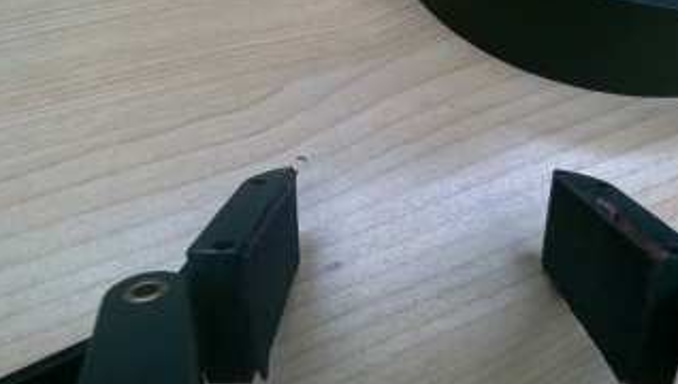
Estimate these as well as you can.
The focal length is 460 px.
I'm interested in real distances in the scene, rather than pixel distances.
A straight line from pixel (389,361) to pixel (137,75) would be 0.11 m long.
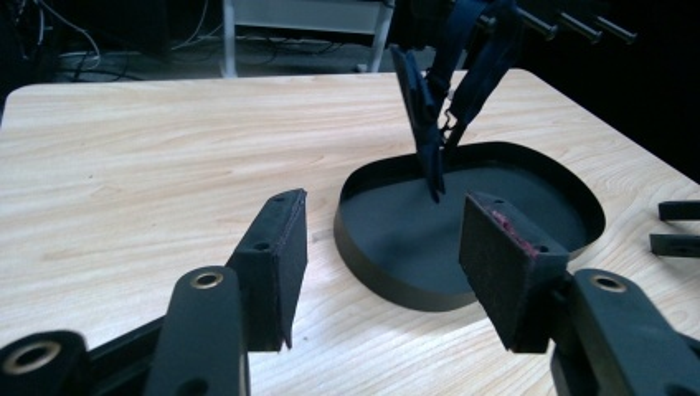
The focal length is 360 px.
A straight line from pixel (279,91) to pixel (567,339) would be 0.45 m long.
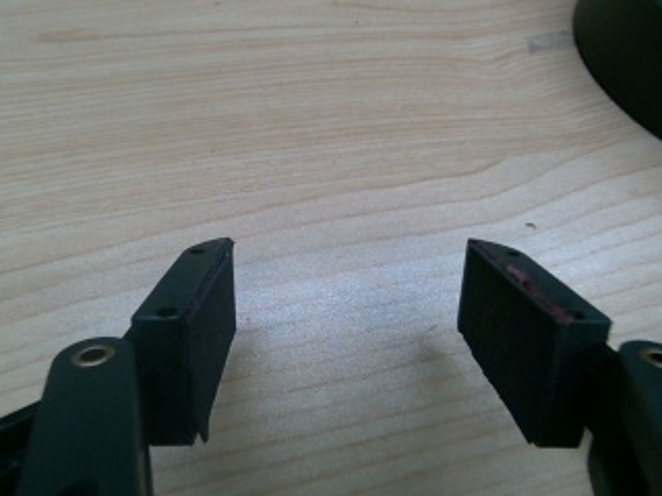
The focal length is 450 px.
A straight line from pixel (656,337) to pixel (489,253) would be 0.07 m long.
